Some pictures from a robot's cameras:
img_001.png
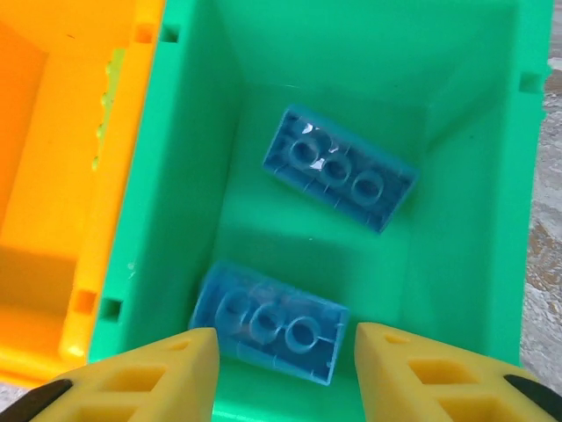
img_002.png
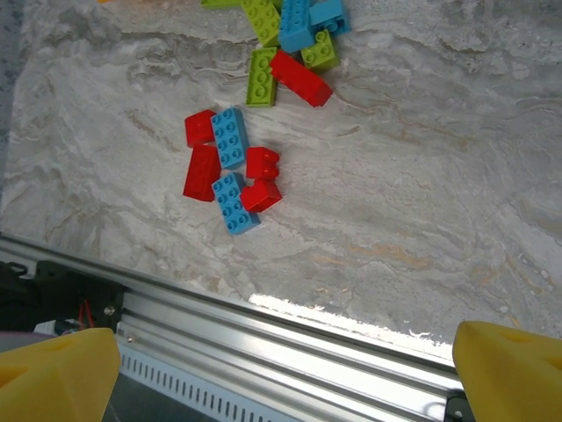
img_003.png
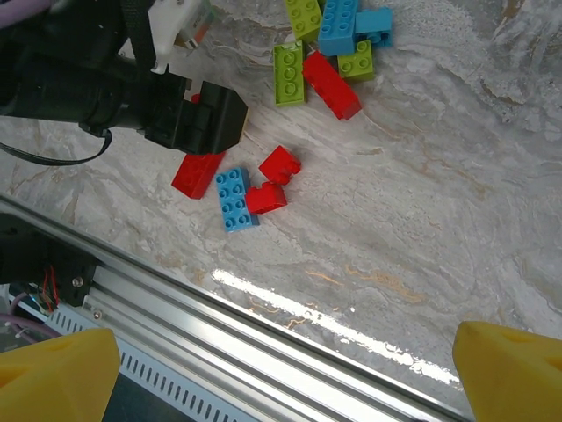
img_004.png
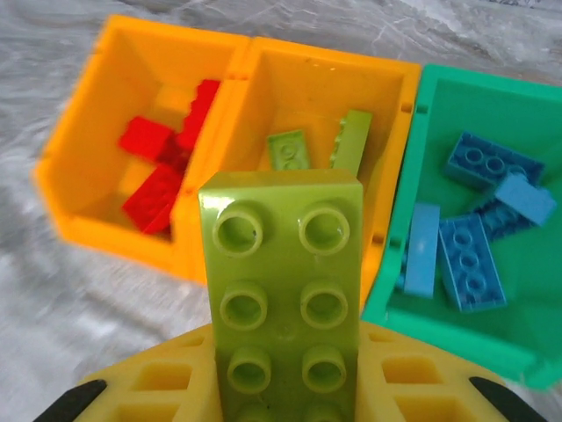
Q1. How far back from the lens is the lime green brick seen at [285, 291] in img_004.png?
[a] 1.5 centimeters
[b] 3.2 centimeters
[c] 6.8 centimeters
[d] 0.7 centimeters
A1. c

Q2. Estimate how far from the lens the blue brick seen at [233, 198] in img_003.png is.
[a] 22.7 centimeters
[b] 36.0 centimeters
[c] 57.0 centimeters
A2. b

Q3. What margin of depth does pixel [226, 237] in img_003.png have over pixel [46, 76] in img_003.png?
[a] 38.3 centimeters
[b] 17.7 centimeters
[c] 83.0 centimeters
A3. b

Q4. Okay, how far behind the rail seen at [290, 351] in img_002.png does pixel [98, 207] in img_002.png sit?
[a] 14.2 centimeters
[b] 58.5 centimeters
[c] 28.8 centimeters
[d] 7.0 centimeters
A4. a

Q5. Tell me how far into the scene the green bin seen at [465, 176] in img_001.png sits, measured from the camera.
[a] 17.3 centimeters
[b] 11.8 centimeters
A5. b

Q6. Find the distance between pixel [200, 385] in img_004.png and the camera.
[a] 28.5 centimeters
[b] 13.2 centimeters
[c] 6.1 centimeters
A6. c

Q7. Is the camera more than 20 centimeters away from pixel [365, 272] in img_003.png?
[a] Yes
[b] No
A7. a

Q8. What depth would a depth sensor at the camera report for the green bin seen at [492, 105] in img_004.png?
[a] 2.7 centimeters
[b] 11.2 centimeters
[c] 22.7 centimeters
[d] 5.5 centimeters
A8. c

